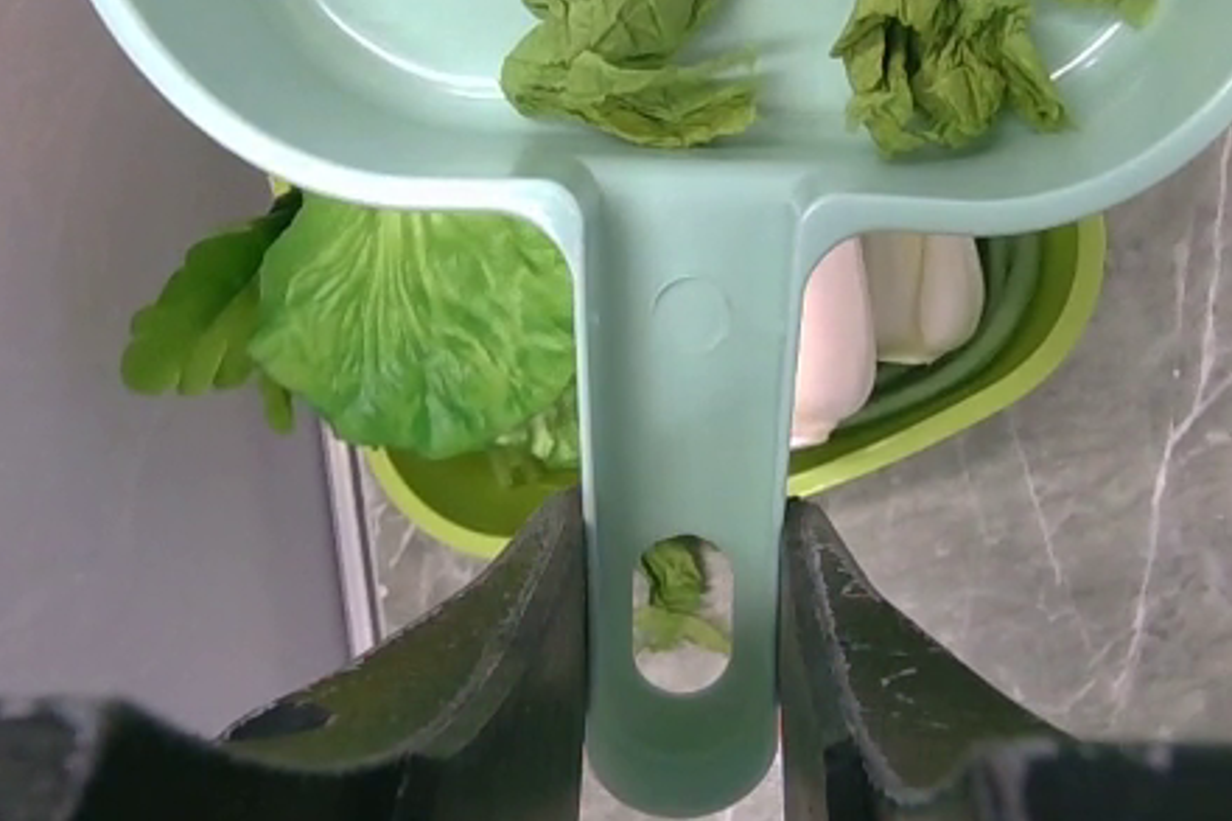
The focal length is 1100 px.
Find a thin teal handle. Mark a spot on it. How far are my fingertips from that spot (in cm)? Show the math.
Where the fingertips would meet: pixel (697, 521), depth ≈ 14.9 cm
Thin teal handle: pixel (693, 259), depth ≈ 12.8 cm
Ahead = object depth - fingertip depth = 12.8 - 14.9 = -2.1 cm
Right of the fingertips ≈ 0.0 cm
Down from the fingertips ≈ -3.3 cm
Distance = √(ahead² + right² + down²) = √((-2.1)² + 0.0² + (-3.3)²) = 3.9 cm
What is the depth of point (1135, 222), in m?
0.434
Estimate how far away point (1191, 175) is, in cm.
43.0
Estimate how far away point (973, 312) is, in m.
0.388
